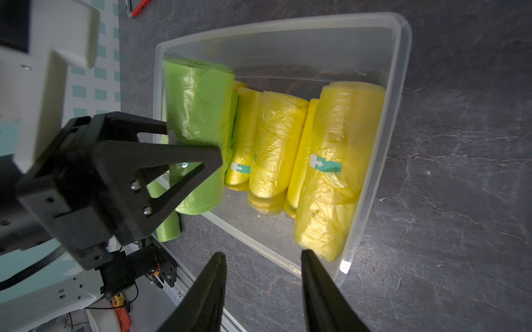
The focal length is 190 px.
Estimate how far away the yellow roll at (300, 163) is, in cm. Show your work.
Real span ≈ 12.5 cm
Edges: (288, 215), (316, 99)
Span in the image = √((316 − 288)² + (215 − 99)²) = 119 px
Depth = focal length × real span / span in the image = 190 × 12.5 / 119 = 20.0 cm
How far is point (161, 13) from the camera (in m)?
0.41
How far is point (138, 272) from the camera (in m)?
0.47
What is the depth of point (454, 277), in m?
0.18
